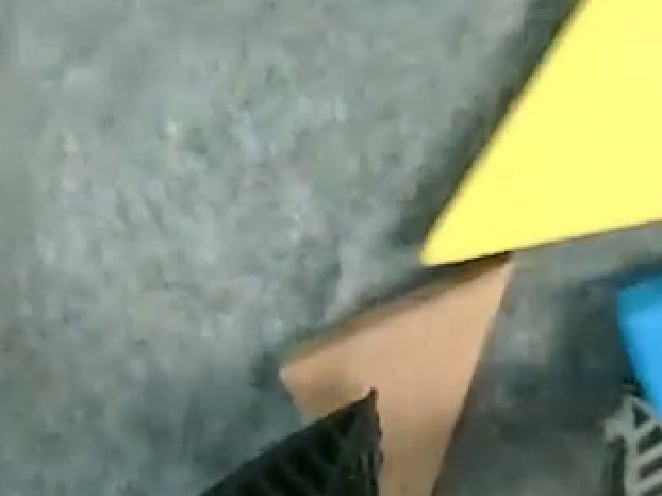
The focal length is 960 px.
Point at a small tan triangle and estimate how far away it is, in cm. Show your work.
Position in the image: (409, 350)
Endpoints: (296, 349), (460, 408)
Size in pixels = √((460 − 296)² + (408 − 349)²) = 174 px
Real size ≈ 2.4 cm
Depth = focal length × real size / size in pixels = 960 × 2.4 / 174 = 13.2 cm
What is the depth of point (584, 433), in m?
0.137
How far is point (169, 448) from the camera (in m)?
0.145
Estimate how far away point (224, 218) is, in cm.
13.1
